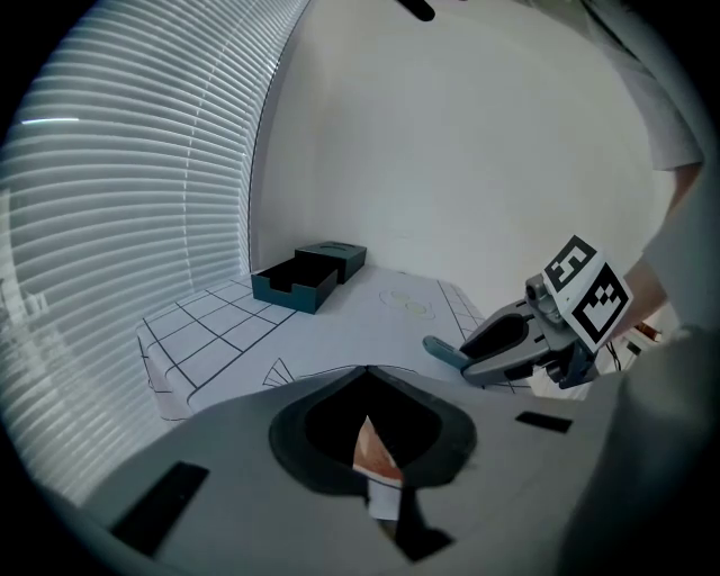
Query: I want to know how far pixel (273,333) is from the camera.
A. 8 inches
B. 18 inches
C. 4 inches
Result: A. 8 inches
Query: What is the distance between the camera and pixel (329,177)?
A. 22 inches
B. 10 inches
C. 15 inches
Result: A. 22 inches
Query: Pixel (293,232) — depth?
A. 21 inches
B. 42 inches
Result: A. 21 inches
Query: Camera-to-pixel (428,231) range?
A. 12 inches
B. 21 inches
Result: B. 21 inches
Query: What depth does the camera see pixel (398,231) at?
A. 4 inches
B. 13 inches
C. 7 inches
D. 22 inches
Result: D. 22 inches
